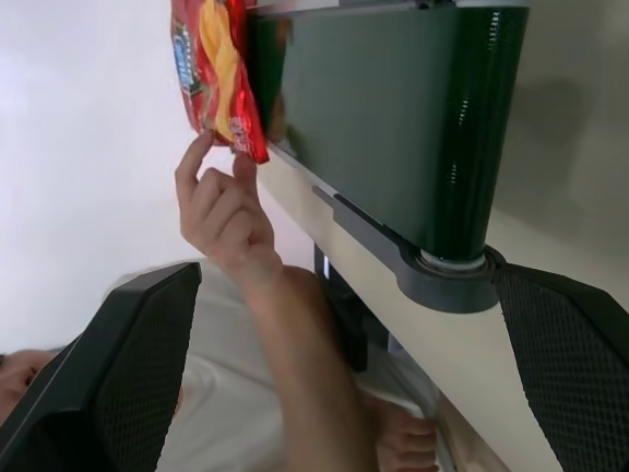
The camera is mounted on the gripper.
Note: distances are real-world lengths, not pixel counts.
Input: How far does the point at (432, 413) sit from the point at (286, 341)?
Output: The actual distance between the point at (286, 341) and the point at (432, 413) is close to 22.1 centimetres.
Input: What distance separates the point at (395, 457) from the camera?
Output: The camera is separated from the point at (395, 457) by 49.6 centimetres.
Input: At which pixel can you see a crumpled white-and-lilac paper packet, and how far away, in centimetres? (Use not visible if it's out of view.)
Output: not visible
